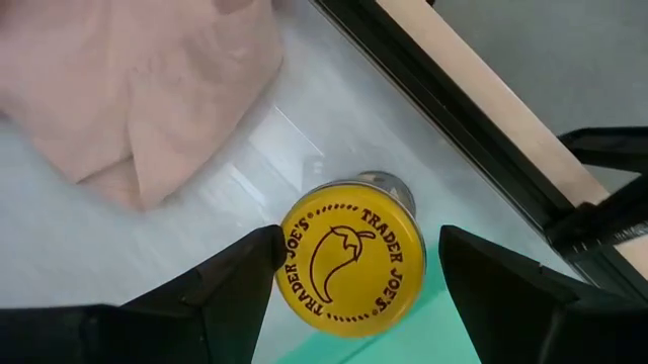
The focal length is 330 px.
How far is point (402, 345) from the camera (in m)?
0.22
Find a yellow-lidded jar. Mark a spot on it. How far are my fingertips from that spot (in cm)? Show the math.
Where the fingertips would meet: at (361, 239), depth ~ 10.9 cm
Yellow-lidded jar: at (350, 257), depth ~ 10.0 cm
Forward = object depth - fingertip depth = 10.0 - 10.9 = -0.9 cm
Right of the fingertips ~ -0.4 cm
Down from the fingertips ~ 0.4 cm
Total distance = sqrt(forward**2 + right**2 + down**2) = sqrt((-0.9)**2 + (-0.4)**2 + 0.4**2) = 1.1 cm
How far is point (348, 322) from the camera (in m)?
0.10
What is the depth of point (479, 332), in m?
0.08
